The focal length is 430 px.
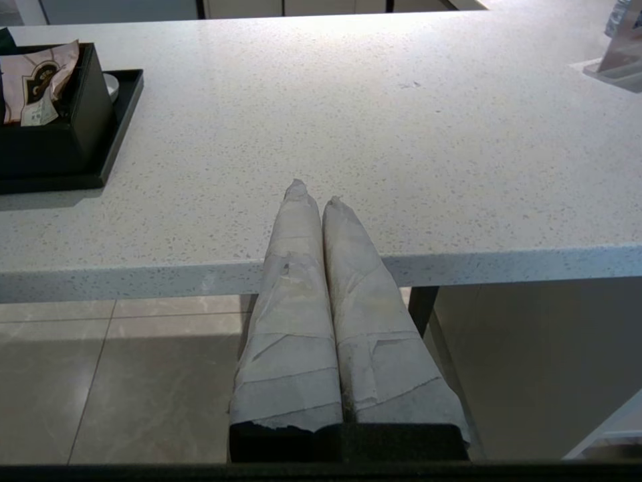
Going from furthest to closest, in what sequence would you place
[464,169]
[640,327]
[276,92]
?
[640,327] → [276,92] → [464,169]

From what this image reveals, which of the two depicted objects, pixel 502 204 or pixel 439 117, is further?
pixel 439 117

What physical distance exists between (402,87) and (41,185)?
1.307 ft

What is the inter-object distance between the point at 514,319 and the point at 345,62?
23.75 inches

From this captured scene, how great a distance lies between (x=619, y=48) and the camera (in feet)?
1.806

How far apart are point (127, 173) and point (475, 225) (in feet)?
0.997

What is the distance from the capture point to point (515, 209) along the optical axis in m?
0.365

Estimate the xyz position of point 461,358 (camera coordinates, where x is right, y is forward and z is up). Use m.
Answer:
(0.341, 1.085, -0.289)

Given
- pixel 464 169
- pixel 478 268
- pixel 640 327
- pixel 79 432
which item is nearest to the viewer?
pixel 478 268

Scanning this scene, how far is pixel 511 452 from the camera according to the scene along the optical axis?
89.3 cm

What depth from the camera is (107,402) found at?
109.5cm

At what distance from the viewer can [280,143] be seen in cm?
42.2

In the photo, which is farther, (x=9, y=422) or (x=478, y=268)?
(x=9, y=422)

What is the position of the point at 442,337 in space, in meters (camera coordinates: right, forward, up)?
(0.322, 1.182, -0.257)

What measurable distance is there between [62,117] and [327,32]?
0.413 metres

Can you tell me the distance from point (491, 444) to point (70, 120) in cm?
101.0

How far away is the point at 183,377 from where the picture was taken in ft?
3.785

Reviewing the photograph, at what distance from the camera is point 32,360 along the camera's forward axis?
116.1 cm

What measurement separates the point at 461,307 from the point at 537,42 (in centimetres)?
62.9

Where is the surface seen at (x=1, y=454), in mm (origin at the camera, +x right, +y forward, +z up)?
(-800, 993, -536)

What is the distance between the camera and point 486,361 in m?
0.976

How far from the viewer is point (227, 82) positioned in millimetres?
509
